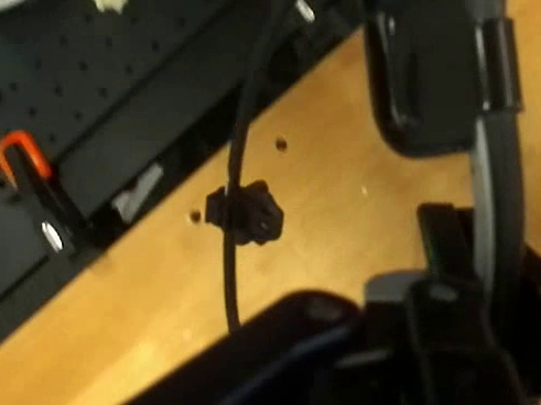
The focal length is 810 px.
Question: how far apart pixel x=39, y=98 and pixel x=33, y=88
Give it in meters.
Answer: about 0.009 meters

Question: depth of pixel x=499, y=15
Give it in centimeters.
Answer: about 14.2 centimeters

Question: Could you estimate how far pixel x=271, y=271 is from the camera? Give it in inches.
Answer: about 23.3 inches

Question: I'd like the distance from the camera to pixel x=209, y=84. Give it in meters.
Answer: about 0.602 meters

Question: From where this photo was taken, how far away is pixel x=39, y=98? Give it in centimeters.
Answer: about 63.1 centimeters

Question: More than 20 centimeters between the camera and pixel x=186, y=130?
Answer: yes

